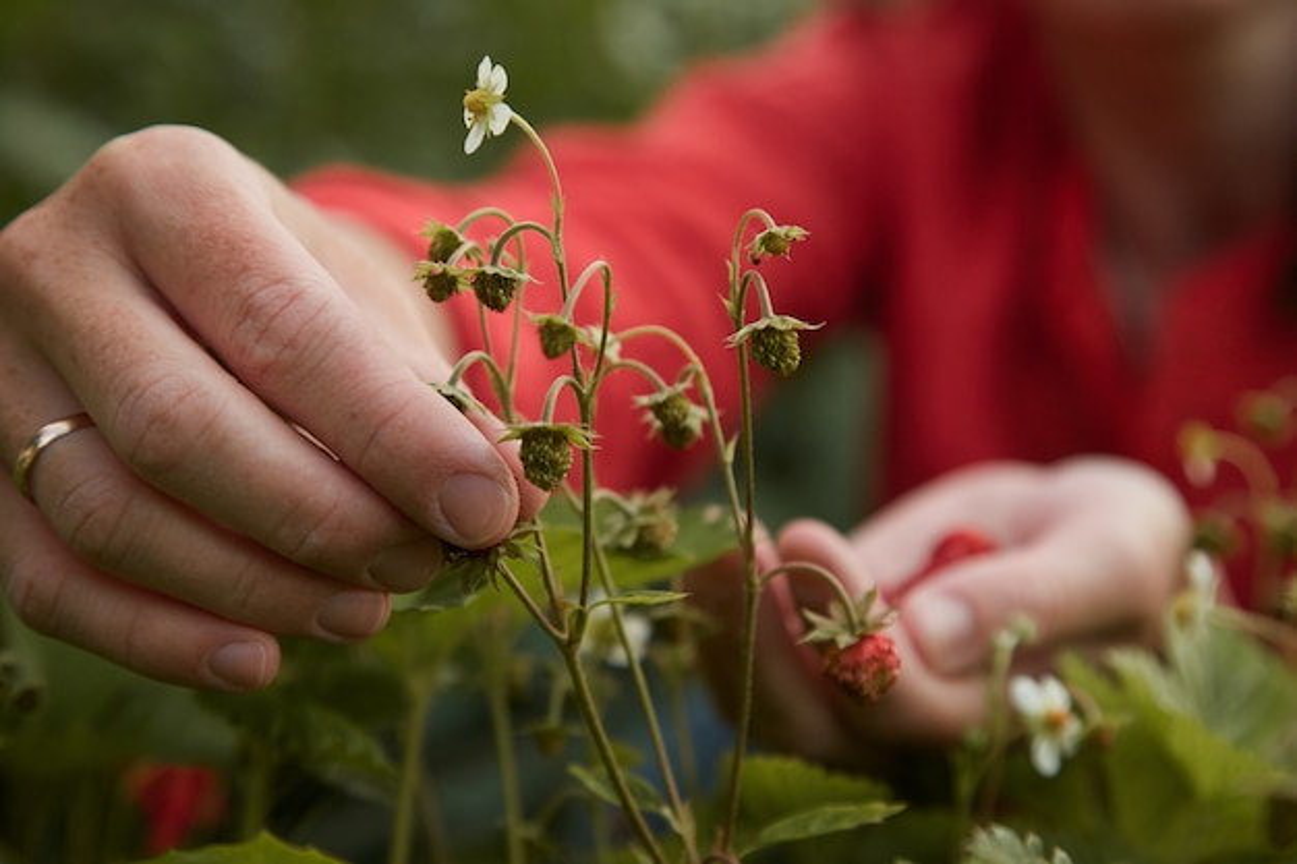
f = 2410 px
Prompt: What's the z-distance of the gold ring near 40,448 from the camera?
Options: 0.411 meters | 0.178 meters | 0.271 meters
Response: 0.411 meters

